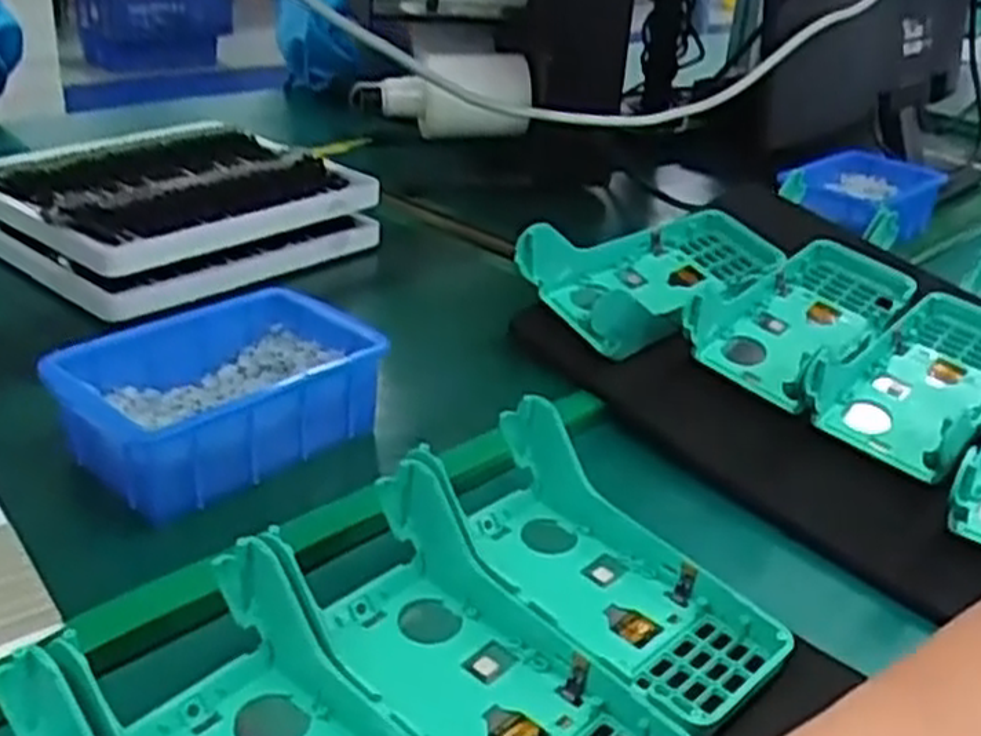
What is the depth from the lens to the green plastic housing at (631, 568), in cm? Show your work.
Opposite edges: (500, 418), (772, 678)
Physical size across the line of sight ≈ 16.3 cm
Size in the image = √((772 - 500)² + (678 - 418)²) = 376 px
Focal length ≈ 1000 px
Depth = focal length × physical size / size in the image = 1000 × 16.3 / 376 = 43.4 cm
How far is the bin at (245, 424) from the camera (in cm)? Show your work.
Opposite edges: (76, 458), (384, 334)
Physical size across the line of sight ≈ 17.1 cm
Size in the image = √((384 - 76)² + (458 - 334)²) = 332 px
Depth = focal length × physical size / size in the image = 1000 × 17.1 / 332 = 51.5 cm
